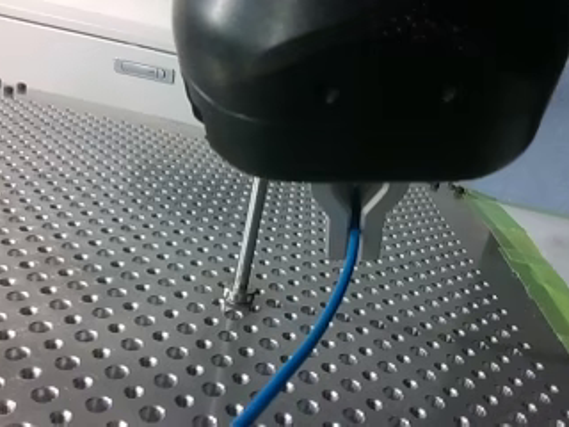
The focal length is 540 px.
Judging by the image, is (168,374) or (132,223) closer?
(168,374)

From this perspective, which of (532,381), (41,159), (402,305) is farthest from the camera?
(41,159)

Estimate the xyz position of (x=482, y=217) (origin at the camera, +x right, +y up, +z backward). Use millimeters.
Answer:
(207, -5, -557)

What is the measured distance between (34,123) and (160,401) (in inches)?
15.81

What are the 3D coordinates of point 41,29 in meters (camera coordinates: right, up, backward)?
(-0.468, 0.355, -1.083)

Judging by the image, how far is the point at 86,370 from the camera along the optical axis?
0.726ft

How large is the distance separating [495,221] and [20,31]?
0.971 metres

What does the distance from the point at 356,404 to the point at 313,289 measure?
102mm

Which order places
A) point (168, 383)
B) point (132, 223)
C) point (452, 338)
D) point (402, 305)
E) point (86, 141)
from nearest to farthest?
point (168, 383), point (452, 338), point (402, 305), point (132, 223), point (86, 141)

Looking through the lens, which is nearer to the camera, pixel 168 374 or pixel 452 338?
pixel 168 374

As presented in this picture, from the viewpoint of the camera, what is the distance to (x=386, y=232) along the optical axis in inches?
17.78

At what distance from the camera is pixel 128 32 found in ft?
3.723

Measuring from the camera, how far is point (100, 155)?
48.3 centimetres

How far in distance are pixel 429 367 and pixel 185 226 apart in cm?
18.9

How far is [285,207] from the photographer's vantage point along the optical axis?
1.498 ft

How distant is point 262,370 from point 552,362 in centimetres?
17.3

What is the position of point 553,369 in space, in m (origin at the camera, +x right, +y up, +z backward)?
(0.151, -0.087, -0.295)

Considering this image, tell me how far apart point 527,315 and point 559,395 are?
0.290 feet

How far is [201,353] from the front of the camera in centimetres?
24.7

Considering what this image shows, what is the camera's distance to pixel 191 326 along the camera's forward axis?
266mm

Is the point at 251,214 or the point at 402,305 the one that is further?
the point at 402,305

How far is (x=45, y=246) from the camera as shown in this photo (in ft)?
1.021

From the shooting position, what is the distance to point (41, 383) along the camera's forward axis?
210 mm
